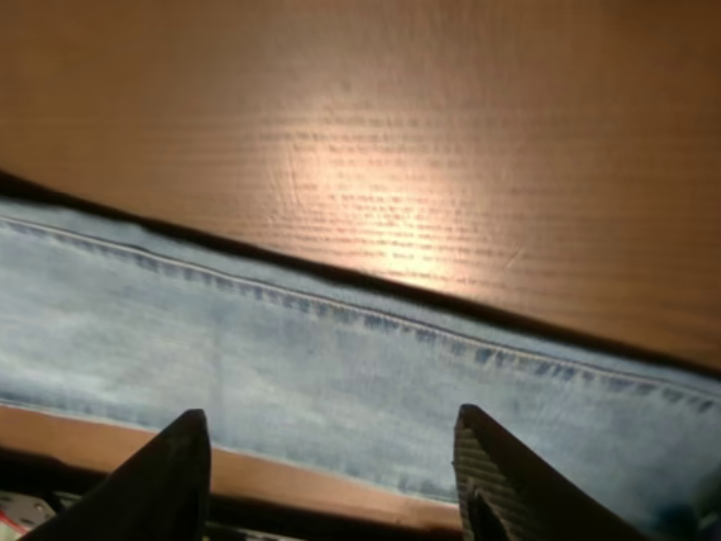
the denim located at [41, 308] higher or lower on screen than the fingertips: higher
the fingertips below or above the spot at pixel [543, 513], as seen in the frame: above
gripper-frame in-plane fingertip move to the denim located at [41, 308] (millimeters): left 170, down 68
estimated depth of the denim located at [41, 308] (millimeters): 284
